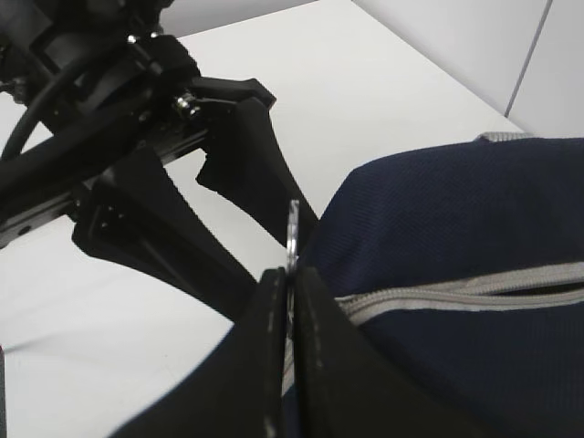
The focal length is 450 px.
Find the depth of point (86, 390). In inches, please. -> 14.5 in
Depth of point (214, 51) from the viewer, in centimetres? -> 74.6 cm
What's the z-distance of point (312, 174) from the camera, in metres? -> 0.530 m
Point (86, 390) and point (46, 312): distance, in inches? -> 3.8 in
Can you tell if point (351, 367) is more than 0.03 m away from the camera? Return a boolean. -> true
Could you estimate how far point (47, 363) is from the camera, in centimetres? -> 38.7 cm
